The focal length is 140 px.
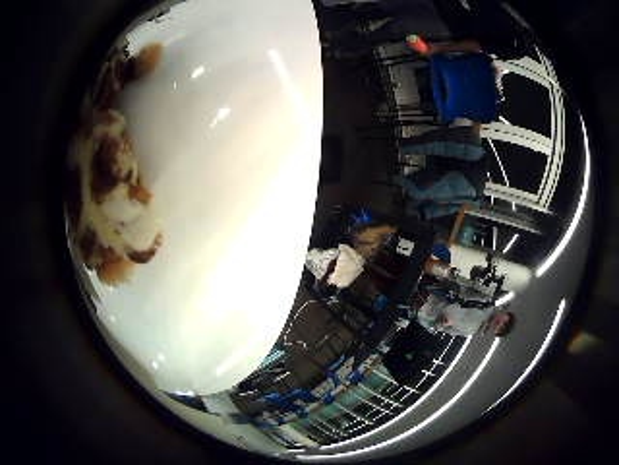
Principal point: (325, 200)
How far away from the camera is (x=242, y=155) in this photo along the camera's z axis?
9.5 cm

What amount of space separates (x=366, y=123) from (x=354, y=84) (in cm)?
40.4

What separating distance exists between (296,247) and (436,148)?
1085 millimetres

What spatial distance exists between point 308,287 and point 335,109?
1483mm

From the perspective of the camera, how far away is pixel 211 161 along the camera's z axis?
81 millimetres

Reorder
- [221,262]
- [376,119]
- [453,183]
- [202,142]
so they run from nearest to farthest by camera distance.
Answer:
[202,142], [221,262], [453,183], [376,119]

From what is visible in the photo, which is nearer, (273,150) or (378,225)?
(273,150)

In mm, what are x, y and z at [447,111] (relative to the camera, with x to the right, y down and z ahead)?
(762, -547, 663)

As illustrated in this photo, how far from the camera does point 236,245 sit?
10.4 centimetres

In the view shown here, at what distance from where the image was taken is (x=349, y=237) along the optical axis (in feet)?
3.360

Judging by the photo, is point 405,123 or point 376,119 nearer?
point 405,123

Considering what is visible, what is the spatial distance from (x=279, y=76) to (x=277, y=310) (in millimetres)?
247

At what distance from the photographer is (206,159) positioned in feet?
0.254

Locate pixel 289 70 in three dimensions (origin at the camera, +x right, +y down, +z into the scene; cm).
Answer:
(-3.4, -10.9, 9.7)

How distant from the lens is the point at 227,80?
70mm

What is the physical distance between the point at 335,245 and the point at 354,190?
58.2 centimetres

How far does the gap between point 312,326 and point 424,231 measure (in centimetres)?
180.8

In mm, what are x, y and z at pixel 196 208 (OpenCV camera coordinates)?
(-94, 8, 79)

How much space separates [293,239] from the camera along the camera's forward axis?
0.140 metres

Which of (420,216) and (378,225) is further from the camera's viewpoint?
(420,216)

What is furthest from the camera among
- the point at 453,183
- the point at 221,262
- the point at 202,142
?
the point at 453,183

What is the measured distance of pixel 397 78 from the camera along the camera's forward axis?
145.4 cm

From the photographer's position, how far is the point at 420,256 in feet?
2.270
